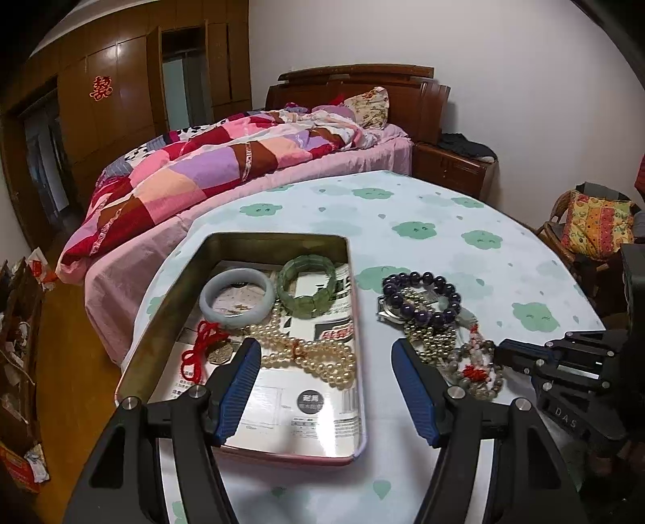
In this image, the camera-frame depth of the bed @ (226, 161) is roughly 804 millimetres.
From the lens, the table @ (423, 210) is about 367 millimetres away.
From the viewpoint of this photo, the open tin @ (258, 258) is 264 millimetres away.
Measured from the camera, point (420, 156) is 1441 millimetres away.
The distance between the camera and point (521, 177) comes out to 1261 millimetres.
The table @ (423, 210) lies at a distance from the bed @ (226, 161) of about 759 millimetres.
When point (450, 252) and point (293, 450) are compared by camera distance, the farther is point (450, 252).
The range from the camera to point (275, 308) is 218 millimetres.
